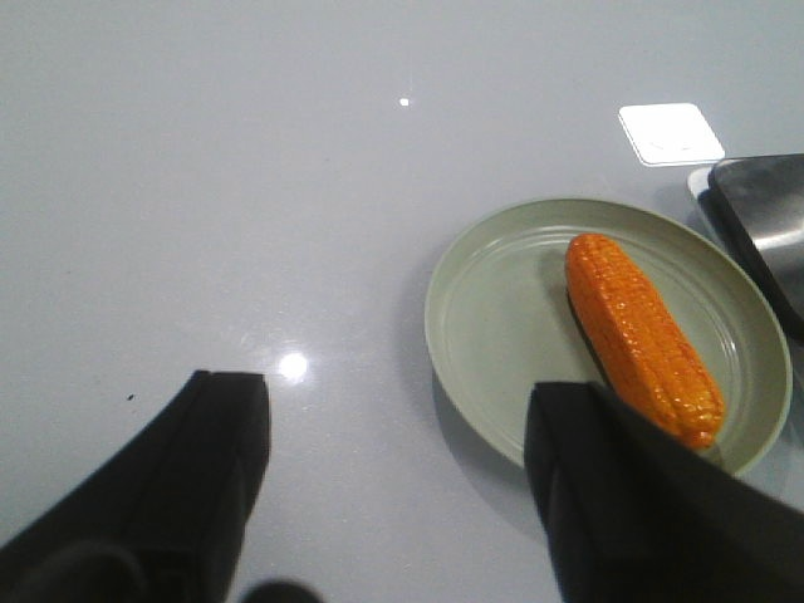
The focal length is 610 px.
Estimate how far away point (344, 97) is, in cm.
50.8
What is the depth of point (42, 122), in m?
0.477
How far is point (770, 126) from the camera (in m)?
0.498
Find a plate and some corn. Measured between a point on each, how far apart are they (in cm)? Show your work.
Plate: at (500, 329), depth ≈ 36.2 cm
Corn: at (655, 369), depth ≈ 30.7 cm
Offset across the image ≈ 6.9 cm
Depth offset = 36.2 - 30.7 = 5.5 cm
Distance = √(offset across the image² + depth offset²) = √(6.9² + 5.5²) = 8.8 cm
